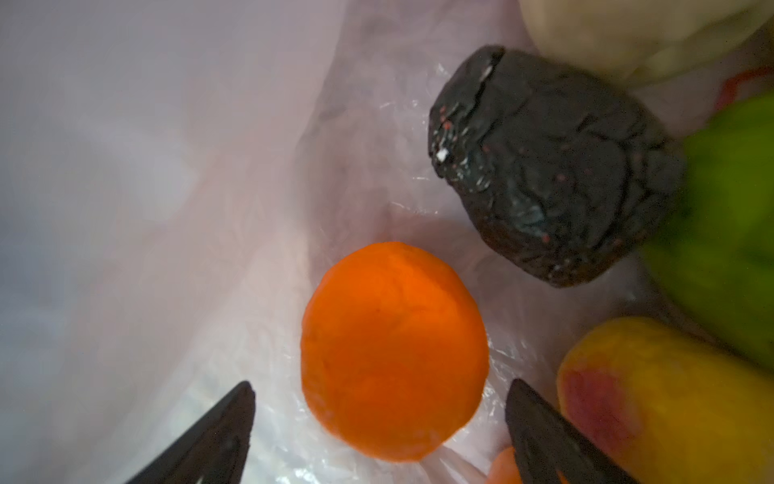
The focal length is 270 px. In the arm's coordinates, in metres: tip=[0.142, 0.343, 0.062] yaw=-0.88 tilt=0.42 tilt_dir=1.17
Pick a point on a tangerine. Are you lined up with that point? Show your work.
Tangerine: pixel (393, 351)
Going straight down, the gripper lands at: (382, 395)
Offset right in the image ≈ 0.005 m
Offset up in the image ≈ 0.017 m
Image right, in the arm's axes = (cos(yaw), sin(yaw)) = (cos(-0.88), sin(-0.88)) = (0.637, -0.771)
Image up, in the arm's axes = (-sin(yaw), cos(yaw)) = (0.771, 0.637)
Move = offset right · image right + offset up · image up = 0.005 · (0.637, -0.771) + 0.017 · (0.771, 0.637) = (0.016, 0.007) m
New position = tip + move = (0.142, 0.343) + (0.016, 0.007) = (0.158, 0.350) m
Length of the move = √(0.016² + 0.007²) = 0.017 m
Lined up (within 0.02 m)? 0.017 < 0.02, so yes
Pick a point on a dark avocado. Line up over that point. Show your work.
Dark avocado: pixel (552, 167)
Going straight down, the gripper lands at: (382, 395)
Offset right in the image ≈ 0.047 m
Offset up in the image ≈ 0.070 m
Image right, in the arm's axes = (cos(yaw), sin(yaw)) = (cos(-0.88), sin(-0.88)) = (0.637, -0.771)
Image up, in the arm's axes = (-sin(yaw), cos(yaw)) = (0.771, 0.637)
Move = offset right · image right + offset up · image up = 0.047 · (0.637, -0.771) + 0.070 · (0.771, 0.637) = (0.084, 0.008) m
New position = tip + move = (0.142, 0.343) + (0.084, 0.008) = (0.226, 0.351) m
Length of the move = √(0.084² + 0.008²) = 0.084 m
Lined up to begin with (within 0.02 m)? 0.084 ≥ 0.02, so no
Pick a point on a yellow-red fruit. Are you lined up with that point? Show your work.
Yellow-red fruit: pixel (670, 402)
Going straight down, the gripper lands at: (382, 395)
Offset right in the image ≈ 0.082 m
Offset up in the image ≈ 0.011 m, ignoring height (the point only appears below the landing spot because of the viewpoint)
Image right, in the arm's axes = (cos(yaw), sin(yaw)) = (cos(-0.88), sin(-0.88)) = (0.637, -0.771)
Image up, in the arm's axes = (-sin(yaw), cos(yaw)) = (0.771, 0.637)
Move = offset right · image right + offset up · image up = 0.082 · (0.637, -0.771) + 0.011 · (0.771, 0.637) = (0.061, -0.056) m
New position = tip + move = (0.142, 0.343) + (0.061, -0.056) = (0.203, 0.287) m
Length of the move = √(0.061² + (-0.056)²) = 0.083 m
Lined up (within 0.02 m)? 0.083 ≥ 0.02, so no
